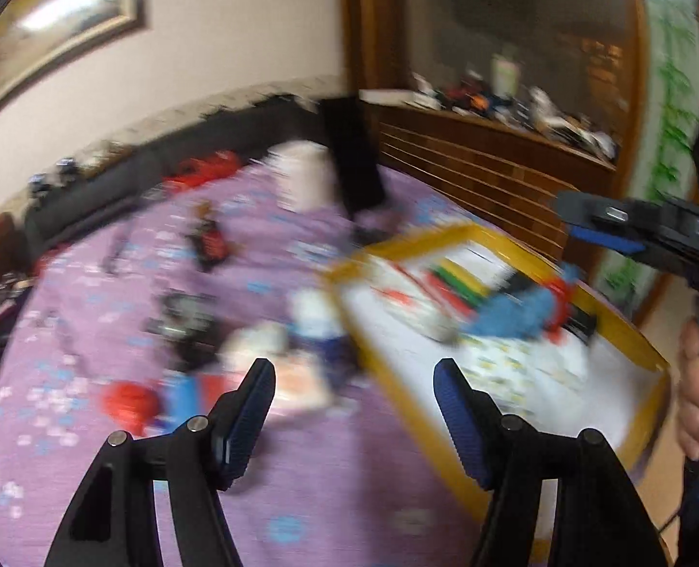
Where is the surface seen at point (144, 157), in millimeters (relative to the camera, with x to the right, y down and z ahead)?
(-1027, -627, 1130)

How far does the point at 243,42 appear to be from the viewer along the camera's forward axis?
121.3cm

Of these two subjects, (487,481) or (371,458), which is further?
(371,458)

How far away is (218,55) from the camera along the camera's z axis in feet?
3.91

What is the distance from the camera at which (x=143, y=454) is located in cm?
6.2

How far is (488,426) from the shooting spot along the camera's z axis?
2.86 inches

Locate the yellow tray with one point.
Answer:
(405, 380)

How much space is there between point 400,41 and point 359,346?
64.85 inches

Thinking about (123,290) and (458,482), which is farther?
(123,290)

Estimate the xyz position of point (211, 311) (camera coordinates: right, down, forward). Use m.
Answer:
(-0.161, 0.032, 0.321)

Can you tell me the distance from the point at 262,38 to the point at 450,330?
1.88 meters

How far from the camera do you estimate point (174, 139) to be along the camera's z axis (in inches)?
47.73

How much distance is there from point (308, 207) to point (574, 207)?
43.0 centimetres

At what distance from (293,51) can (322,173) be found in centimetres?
155.1

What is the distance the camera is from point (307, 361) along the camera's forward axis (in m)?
0.24

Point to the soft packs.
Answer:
(279, 366)

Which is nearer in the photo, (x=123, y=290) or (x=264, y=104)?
(x=123, y=290)

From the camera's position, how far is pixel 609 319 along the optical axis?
225 mm

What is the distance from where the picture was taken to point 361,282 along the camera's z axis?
0.33 meters
